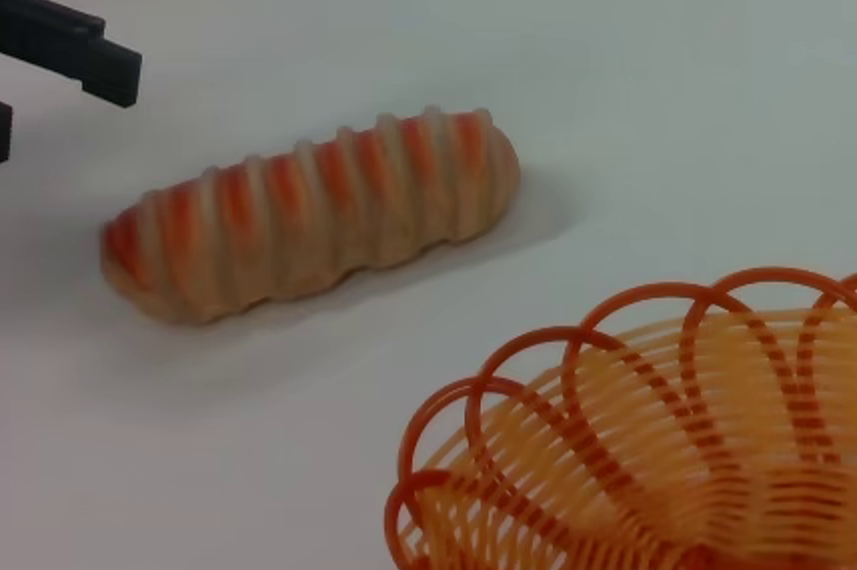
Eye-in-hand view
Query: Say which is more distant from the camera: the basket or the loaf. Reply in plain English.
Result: The loaf, I'd say.
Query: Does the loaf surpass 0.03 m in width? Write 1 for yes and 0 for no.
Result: 1
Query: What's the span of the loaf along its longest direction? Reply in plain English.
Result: About 0.150 m.
